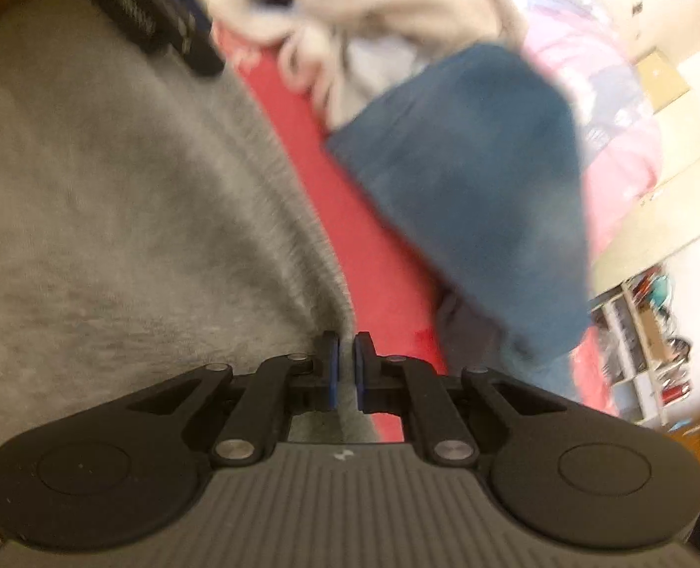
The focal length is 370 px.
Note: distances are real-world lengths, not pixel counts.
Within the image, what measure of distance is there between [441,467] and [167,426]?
0.175 feet

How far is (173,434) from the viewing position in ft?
0.20

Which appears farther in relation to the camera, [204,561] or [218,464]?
[218,464]

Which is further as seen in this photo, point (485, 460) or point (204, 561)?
point (485, 460)

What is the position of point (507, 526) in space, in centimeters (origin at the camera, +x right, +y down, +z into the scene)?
(2.3, 3.6, 4.2)

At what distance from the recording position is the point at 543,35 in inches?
21.69

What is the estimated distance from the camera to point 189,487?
0.05 meters

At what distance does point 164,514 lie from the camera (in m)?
0.04

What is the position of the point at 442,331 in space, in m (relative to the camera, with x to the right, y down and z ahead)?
(0.073, 0.037, 0.283)

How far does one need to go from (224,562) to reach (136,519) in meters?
0.02

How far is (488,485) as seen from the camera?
2.08 inches

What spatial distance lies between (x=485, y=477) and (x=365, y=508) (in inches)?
0.90

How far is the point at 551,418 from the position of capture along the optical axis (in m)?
0.07

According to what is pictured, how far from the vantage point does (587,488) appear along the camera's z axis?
0.05 metres

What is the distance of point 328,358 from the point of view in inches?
4.37

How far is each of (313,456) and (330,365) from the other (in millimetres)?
47

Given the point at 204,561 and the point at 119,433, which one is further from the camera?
the point at 119,433

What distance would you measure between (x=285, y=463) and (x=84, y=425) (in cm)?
4.5

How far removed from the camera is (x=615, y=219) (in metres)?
0.66

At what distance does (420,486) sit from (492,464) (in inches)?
0.56

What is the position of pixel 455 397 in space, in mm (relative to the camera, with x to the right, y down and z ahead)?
(28, 30, 90)
